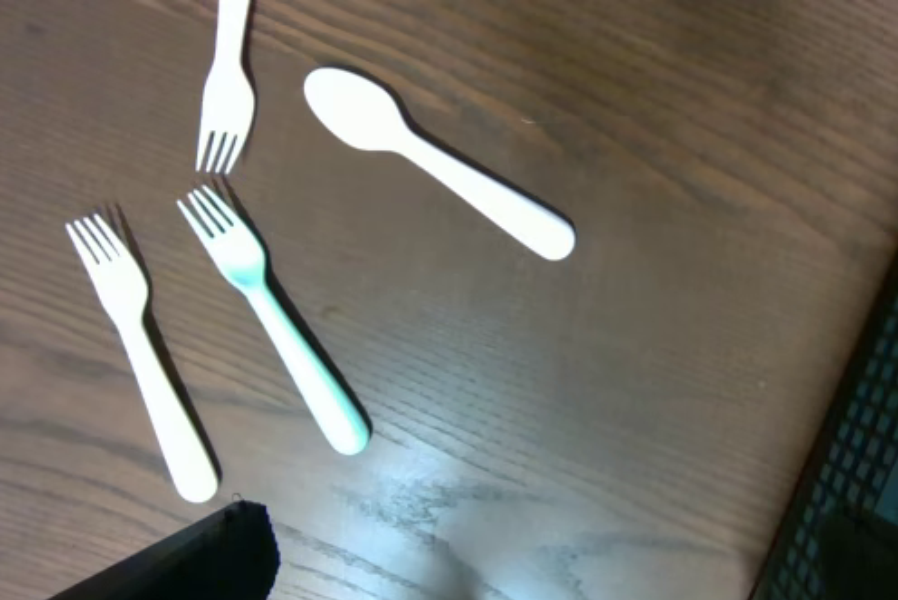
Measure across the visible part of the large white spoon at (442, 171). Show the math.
Actual size ~ 16.4 cm
Endpoints: (308, 75), (562, 258)
Size in pixels = sqrt((562 - 308)**2 + (258 - 75)**2) = 313 px
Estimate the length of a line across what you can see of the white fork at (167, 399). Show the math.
Actual size ~ 16.4 cm
Endpoints: (91, 219), (209, 498)
Size in pixels = sqrt((209 - 91)**2 + (498 - 219)**2) = 303 px
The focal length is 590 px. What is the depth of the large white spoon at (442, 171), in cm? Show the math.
Distance from the camera = focal length * actual size / size in pixels = 590 * 16.4 / 313 = 30.9 cm
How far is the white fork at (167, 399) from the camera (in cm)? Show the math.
Distance from the camera = focal length * actual size / size in pixels = 590 * 16.4 / 303 = 31.9 cm
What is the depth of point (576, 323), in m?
0.325
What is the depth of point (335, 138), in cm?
31.3
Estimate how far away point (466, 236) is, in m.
0.319
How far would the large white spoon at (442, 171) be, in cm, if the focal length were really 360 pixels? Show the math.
Distance from the camera = focal length * actual size / size in pixels = 360 * 16.4 / 313 = 18.9 cm
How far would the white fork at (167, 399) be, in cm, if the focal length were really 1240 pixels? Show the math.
Distance from the camera = focal length * actual size / size in pixels = 1240 * 16.4 / 303 = 67.1 cm
